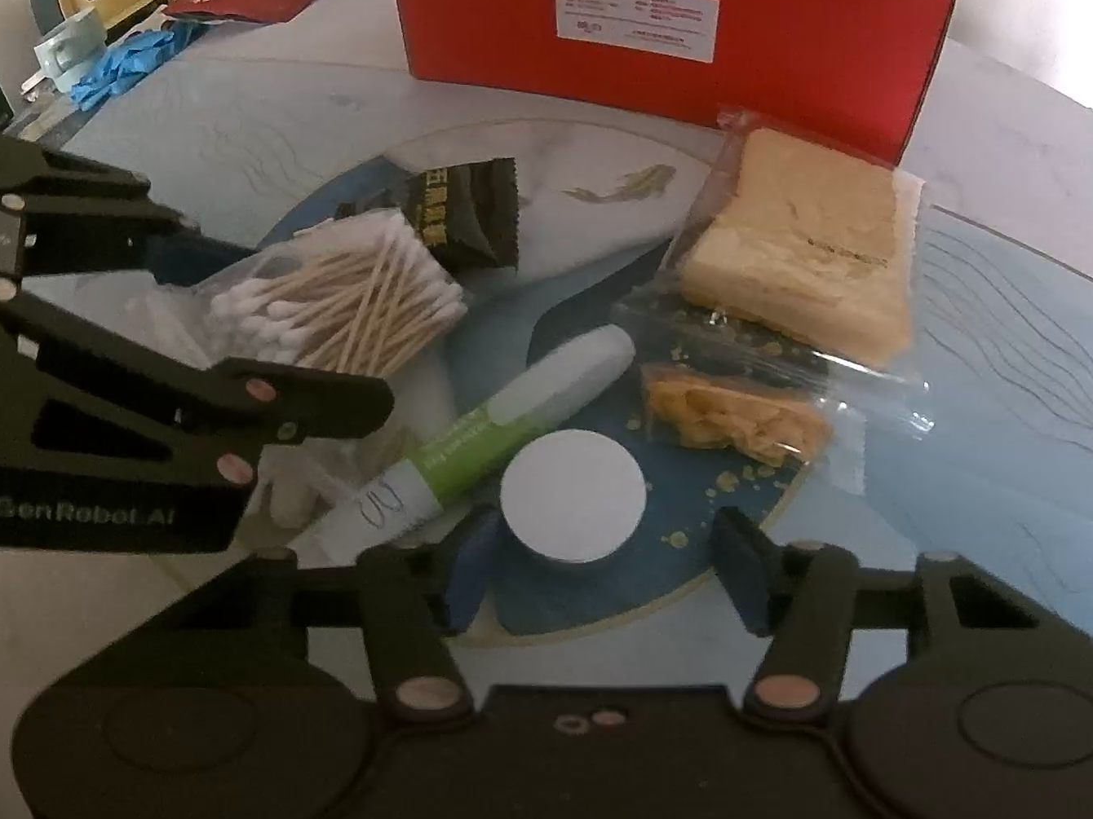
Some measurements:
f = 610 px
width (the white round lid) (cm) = 3.3
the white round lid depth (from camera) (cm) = 14.3
